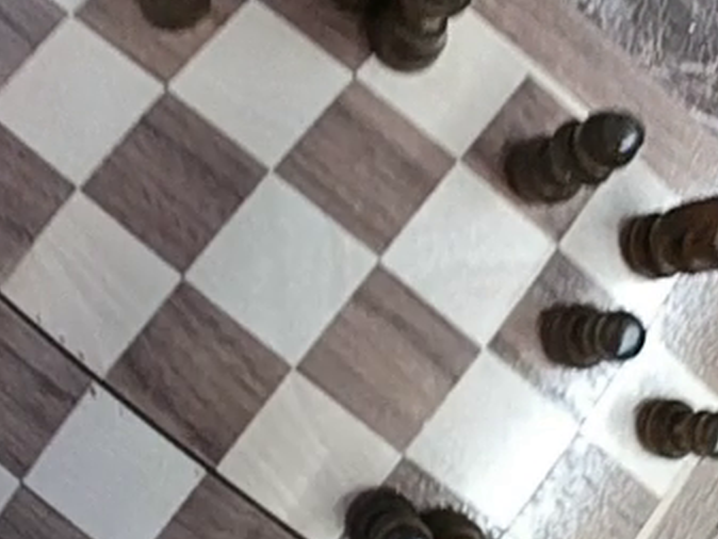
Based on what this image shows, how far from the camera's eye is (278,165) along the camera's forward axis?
0.521 feet

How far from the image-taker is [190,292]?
0.501ft

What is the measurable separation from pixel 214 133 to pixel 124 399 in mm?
61

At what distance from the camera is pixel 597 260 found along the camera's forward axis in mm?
168

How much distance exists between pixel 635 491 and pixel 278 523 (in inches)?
3.40

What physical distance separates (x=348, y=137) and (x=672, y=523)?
0.12 metres

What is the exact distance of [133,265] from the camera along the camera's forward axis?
0.15 m

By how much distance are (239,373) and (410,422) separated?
38 millimetres

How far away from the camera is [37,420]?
144 millimetres

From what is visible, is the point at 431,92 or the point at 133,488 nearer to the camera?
the point at 133,488

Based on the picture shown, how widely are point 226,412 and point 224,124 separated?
62mm

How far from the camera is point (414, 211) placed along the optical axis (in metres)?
0.16

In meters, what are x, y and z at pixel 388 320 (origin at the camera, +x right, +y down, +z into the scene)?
(0.006, 0.011, 0.159)

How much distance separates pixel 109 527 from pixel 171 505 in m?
0.01

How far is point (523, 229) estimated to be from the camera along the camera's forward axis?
0.17 metres

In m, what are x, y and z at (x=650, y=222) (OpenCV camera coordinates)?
(0.068, -0.012, 0.162)

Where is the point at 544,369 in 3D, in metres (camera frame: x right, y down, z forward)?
(0.043, 0.023, 0.163)

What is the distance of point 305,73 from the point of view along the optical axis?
0.531ft

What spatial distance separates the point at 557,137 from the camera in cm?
14.2

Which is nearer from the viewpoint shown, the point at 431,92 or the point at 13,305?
the point at 13,305
